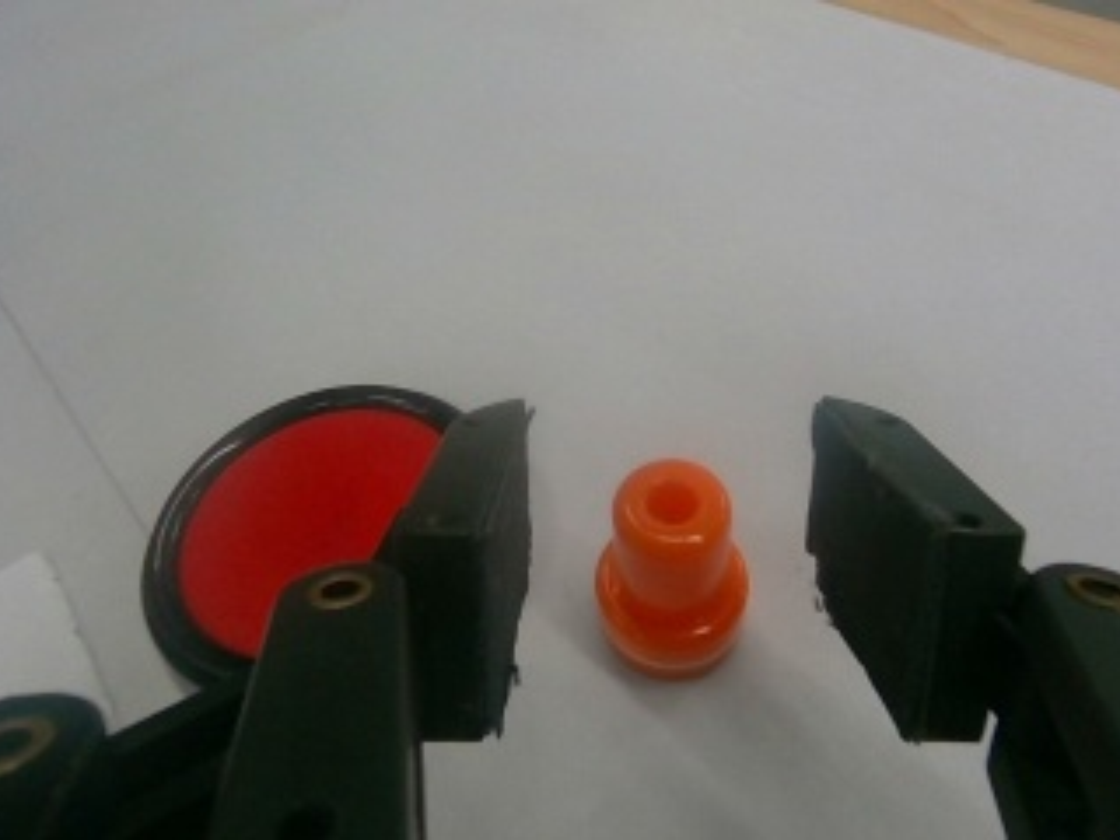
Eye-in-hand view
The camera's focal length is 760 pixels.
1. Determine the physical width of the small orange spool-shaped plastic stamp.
Approx. 25 millimeters.
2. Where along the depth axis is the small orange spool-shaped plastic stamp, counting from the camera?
Approx. 113 millimeters.
